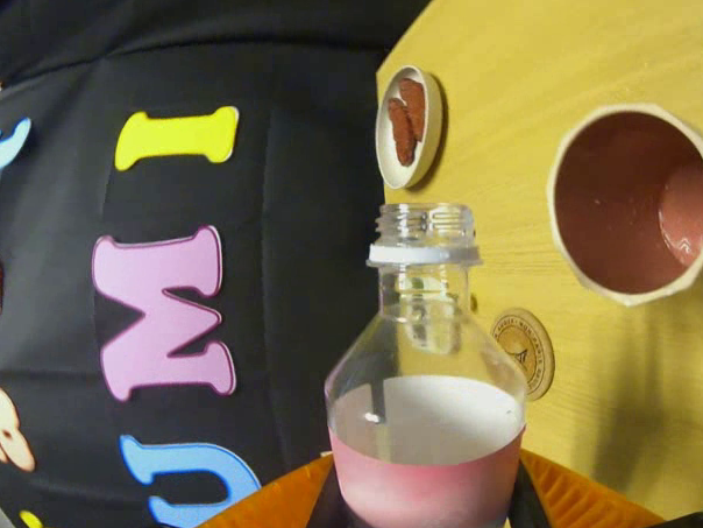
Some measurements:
> Out of the bottle @ (427, 415) and the coaster @ (527, 351), which is closer in?
The bottle
> From where this photo was taken, how far away is the cup @ (660, 205)? A rough figure will do.
17 cm
> Is the spot at pixel (268, 514) or is the spot at pixel (245, 363) the farther one from the camera?
The spot at pixel (245, 363)
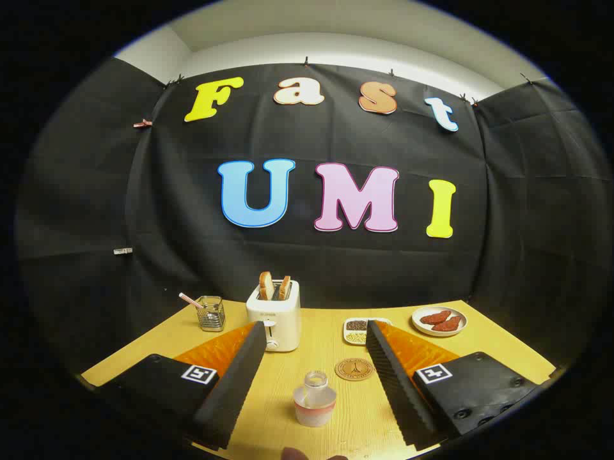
> Out of the white toaster @ (274, 316) and the yellow wooden counter @ (328, 338), which is closer in?
The white toaster
> From where this photo was taken, how far away is the round brown coaster @ (354, 369)? A rough figure will do.
37 cm
> Is the spot at pixel (171, 331) or is the spot at pixel (385, 99) the farther one from the camera?
The spot at pixel (385, 99)
